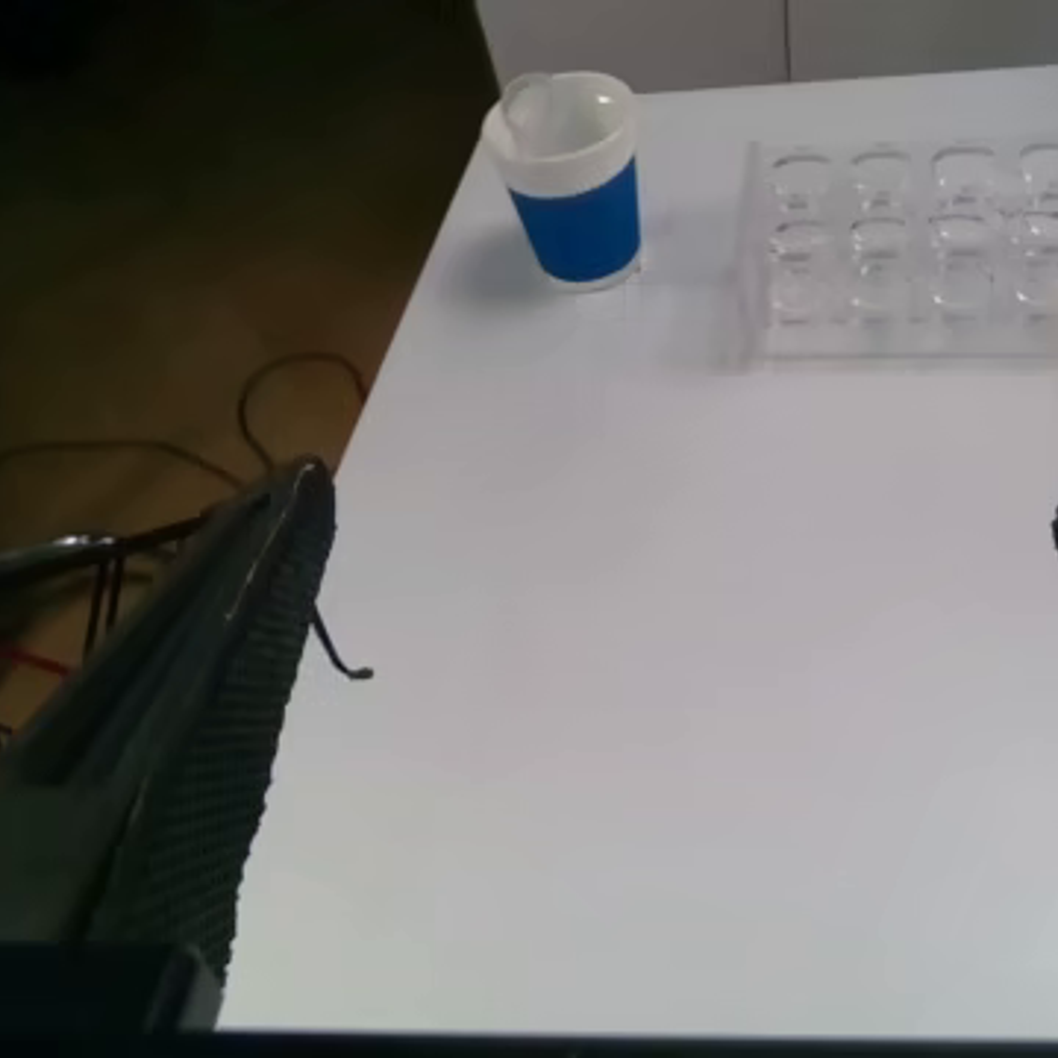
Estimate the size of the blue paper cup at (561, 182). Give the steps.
True size ≈ 10.7 cm
Opposite edges: (558, 74), (564, 286)
Size in the image = √((564 - 558)² + (286 - 74)²) = 212 px
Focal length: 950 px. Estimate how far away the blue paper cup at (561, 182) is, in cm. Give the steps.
Distance from the camera = focal length × true size / size in the image = 950 × 10.7 / 212 = 47.9 cm
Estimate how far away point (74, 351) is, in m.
1.916
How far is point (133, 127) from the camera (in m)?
2.404
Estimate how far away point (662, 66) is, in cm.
128.6
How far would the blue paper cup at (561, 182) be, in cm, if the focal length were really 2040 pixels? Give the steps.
Distance from the camera = focal length × true size / size in the image = 2040 × 10.7 / 212 = 103.0 cm
